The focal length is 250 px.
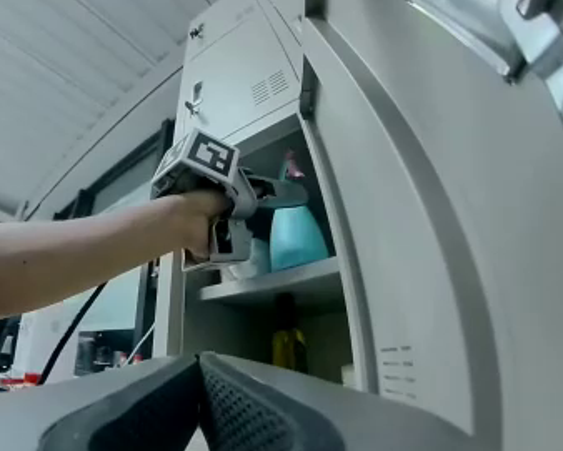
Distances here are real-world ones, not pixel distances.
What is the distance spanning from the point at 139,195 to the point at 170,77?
106.5 cm

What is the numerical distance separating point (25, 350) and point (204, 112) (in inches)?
57.05

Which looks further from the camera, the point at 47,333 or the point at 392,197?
the point at 47,333

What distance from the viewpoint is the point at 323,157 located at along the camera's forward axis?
0.327 m

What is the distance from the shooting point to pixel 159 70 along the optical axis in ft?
6.118

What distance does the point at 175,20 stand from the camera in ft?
5.261

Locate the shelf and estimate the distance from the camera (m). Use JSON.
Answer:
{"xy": [280, 280], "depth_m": 0.342}

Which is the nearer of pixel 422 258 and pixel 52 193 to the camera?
pixel 422 258

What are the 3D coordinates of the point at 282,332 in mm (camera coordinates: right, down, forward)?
(8, 183, 425)

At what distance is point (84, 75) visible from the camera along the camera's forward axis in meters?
1.666

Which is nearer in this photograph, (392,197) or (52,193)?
(392,197)

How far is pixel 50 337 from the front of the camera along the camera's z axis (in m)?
0.879

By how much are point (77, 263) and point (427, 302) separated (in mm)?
265

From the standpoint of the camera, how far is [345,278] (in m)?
0.255

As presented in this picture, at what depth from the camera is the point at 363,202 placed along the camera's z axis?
0.236 metres

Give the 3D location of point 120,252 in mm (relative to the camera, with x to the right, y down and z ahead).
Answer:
(-151, 26, 205)

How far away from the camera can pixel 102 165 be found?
2.388 m

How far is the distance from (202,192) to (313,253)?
0.601ft
